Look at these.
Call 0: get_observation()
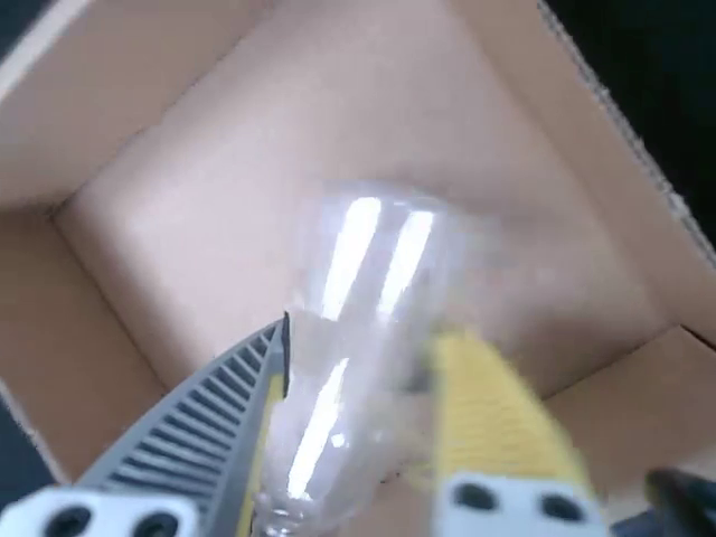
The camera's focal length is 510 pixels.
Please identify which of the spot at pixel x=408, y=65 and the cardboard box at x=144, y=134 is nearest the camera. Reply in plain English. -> The spot at pixel x=408, y=65 is in front.
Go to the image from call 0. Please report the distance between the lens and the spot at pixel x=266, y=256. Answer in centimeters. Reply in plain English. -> Estimated at 18.7 cm.
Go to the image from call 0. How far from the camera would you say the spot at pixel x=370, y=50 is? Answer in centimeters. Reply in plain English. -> I'd estimate 16.5 cm.
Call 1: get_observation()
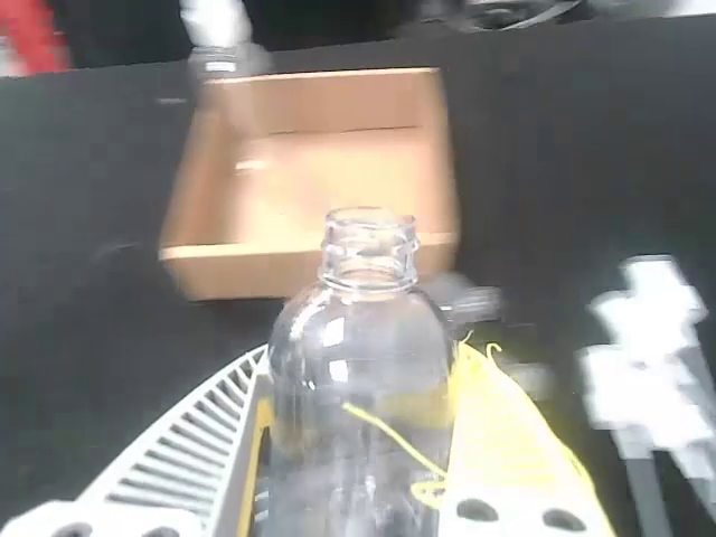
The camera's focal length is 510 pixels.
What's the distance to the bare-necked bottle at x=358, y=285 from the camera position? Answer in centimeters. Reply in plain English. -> Close to 10.2 cm.
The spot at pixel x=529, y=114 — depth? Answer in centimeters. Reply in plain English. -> I'd estimate 37.6 cm.
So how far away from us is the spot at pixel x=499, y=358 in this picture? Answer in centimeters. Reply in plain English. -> About 28.7 cm from the camera.
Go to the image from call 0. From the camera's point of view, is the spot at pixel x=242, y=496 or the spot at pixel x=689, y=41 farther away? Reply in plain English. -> The spot at pixel x=689, y=41 is deeper.
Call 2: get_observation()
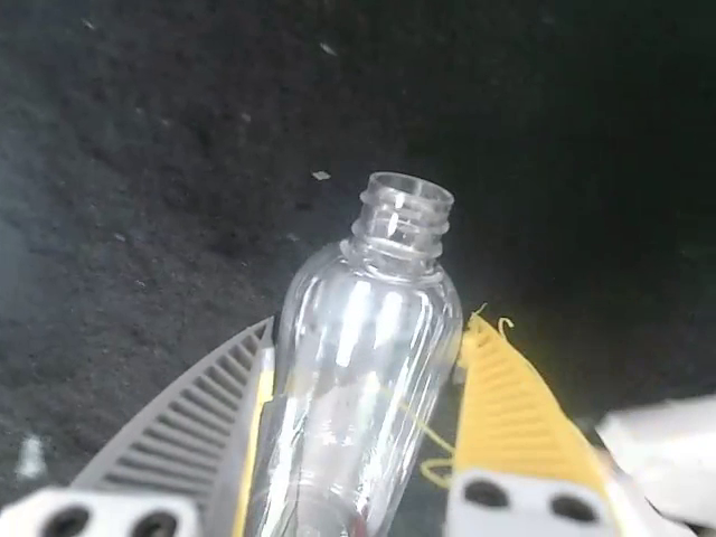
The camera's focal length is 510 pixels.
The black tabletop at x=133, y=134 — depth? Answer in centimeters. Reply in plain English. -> The camera is 12.8 cm from the black tabletop at x=133, y=134.
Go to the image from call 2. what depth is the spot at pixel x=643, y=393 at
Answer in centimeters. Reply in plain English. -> It's about 15.2 cm away.
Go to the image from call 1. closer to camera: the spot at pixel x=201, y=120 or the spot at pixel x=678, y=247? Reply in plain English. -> The closer one is the spot at pixel x=678, y=247.
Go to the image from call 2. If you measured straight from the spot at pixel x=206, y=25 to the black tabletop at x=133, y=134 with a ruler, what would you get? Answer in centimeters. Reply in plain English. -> Somewhere around 3.3 cm.
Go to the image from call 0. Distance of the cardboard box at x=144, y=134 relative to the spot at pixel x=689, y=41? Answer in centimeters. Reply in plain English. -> Approximately 17.8 cm.
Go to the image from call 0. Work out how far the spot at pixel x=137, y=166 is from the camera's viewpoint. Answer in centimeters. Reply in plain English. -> It's roughly 19.7 cm from the lens.
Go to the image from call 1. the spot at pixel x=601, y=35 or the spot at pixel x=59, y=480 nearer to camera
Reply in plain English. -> Should be the spot at pixel x=59, y=480.
